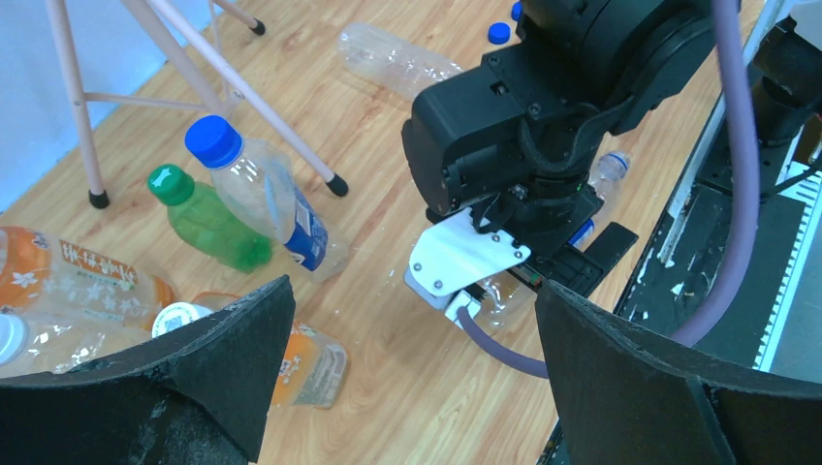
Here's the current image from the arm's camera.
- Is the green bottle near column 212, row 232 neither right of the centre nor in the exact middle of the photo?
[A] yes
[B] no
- A
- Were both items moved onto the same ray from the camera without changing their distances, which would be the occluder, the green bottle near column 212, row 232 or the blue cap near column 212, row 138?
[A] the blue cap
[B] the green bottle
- A
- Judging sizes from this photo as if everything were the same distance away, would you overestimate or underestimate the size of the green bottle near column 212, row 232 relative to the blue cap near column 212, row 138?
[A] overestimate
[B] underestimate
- B
